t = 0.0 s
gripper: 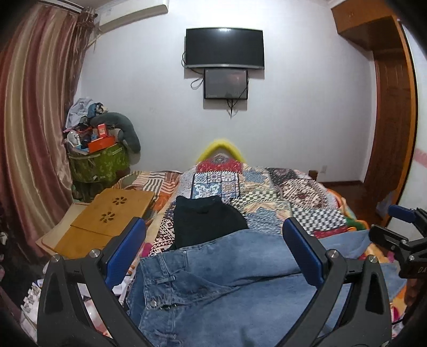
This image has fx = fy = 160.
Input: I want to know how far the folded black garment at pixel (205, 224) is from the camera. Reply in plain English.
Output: From where the picture was taken, the folded black garment at pixel (205, 224) is about 0.52 m away.
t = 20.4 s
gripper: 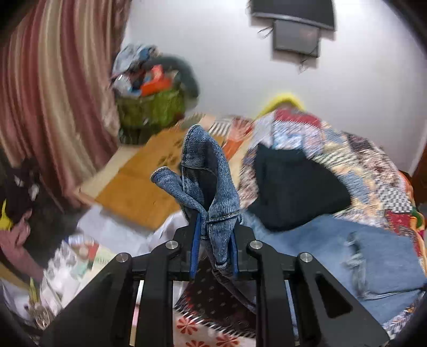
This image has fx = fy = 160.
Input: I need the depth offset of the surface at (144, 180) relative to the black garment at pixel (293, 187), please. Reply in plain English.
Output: The difference in camera distance, the surface at (144, 180) minus the black garment at pixel (293, 187), is 0.12 m.
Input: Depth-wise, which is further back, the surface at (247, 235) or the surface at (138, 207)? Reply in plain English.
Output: In terms of distance to the camera, between the surface at (247, 235) and the surface at (138, 207) the larger belongs to the surface at (138, 207).
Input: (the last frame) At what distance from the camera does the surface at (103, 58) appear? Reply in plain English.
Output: The depth of the surface at (103, 58) is 1.01 m.
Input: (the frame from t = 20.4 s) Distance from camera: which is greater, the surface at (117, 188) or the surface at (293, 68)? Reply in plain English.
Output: As for the surface at (117, 188) and the surface at (293, 68), the farther away is the surface at (293, 68).
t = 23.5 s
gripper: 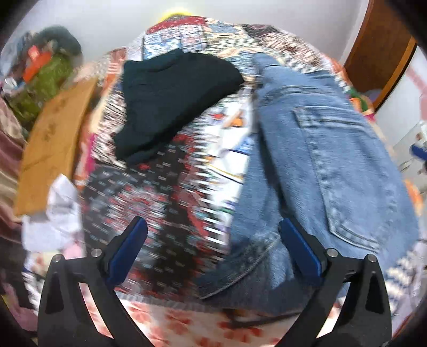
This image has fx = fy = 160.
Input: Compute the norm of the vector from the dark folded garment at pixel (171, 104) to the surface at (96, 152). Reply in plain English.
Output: The dark folded garment at pixel (171, 104) and the surface at (96, 152) are 0.17 m apart.
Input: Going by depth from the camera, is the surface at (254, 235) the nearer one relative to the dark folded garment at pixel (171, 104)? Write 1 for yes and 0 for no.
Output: 1
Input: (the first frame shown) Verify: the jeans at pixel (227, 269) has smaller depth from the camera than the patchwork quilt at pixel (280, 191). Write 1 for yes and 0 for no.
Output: 1
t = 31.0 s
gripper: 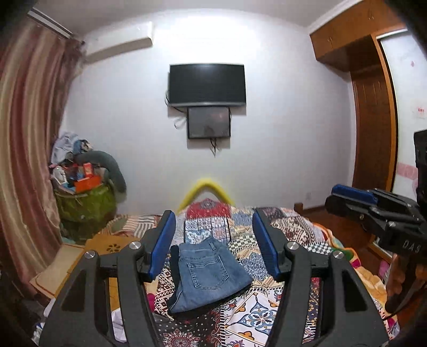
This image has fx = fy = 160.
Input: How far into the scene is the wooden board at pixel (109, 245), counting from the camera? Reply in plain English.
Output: The wooden board at pixel (109, 245) is at a depth of 0.65 m.
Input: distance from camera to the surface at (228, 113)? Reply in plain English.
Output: From the viewpoint of this photo, the surface at (228, 113) is 1.46 m away.
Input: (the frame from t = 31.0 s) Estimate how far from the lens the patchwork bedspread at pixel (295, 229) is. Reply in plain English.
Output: The depth of the patchwork bedspread at pixel (295, 229) is 0.67 m.
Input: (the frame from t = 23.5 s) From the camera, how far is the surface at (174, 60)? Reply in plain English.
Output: The surface at (174, 60) lies at roughly 0.36 m from the camera.
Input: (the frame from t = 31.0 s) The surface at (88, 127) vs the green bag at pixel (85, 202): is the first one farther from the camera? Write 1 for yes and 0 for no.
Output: 1
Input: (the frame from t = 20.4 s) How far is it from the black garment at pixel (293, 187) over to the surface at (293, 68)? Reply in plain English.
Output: From the black garment at pixel (293, 187) to the surface at (293, 68) it is 1.26 m.
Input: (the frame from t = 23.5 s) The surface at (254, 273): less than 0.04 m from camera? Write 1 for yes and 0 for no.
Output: 0
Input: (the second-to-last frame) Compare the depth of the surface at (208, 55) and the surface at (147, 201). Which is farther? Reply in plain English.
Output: Out of the surface at (208, 55) and the surface at (147, 201), the one further from the camera is the surface at (208, 55).
